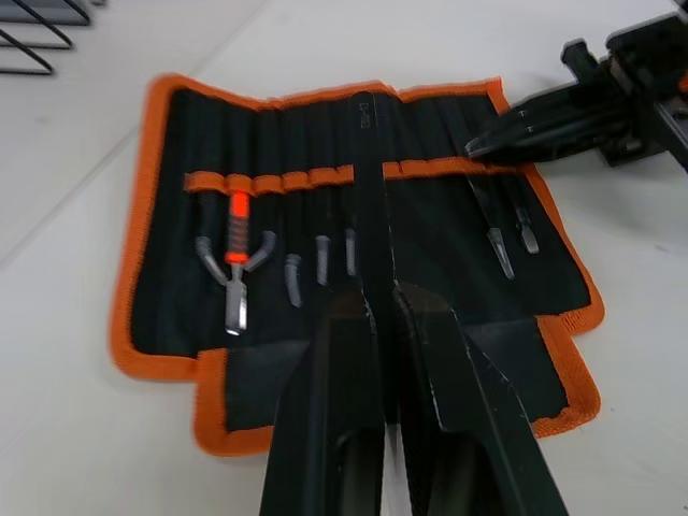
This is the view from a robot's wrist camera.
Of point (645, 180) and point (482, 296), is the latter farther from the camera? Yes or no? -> No.
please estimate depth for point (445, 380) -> 63 mm.
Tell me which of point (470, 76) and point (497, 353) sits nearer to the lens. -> Point (497, 353).
